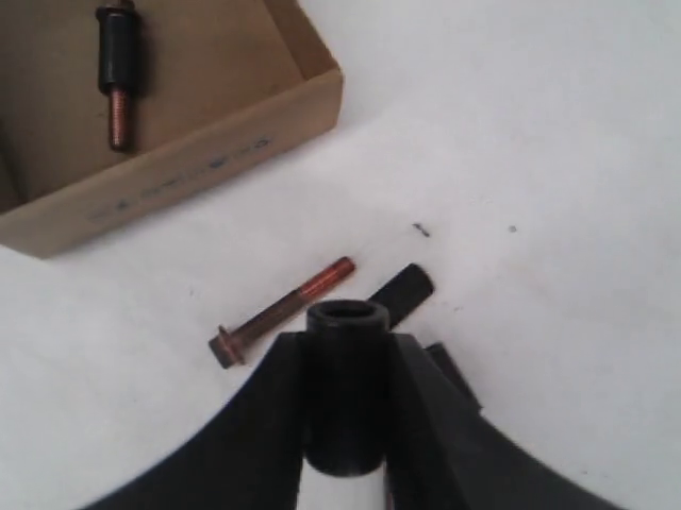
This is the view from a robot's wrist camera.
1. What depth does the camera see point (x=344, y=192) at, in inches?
11.1
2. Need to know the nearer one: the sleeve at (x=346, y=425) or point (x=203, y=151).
sleeve at (x=346, y=425)
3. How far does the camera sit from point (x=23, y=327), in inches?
9.5
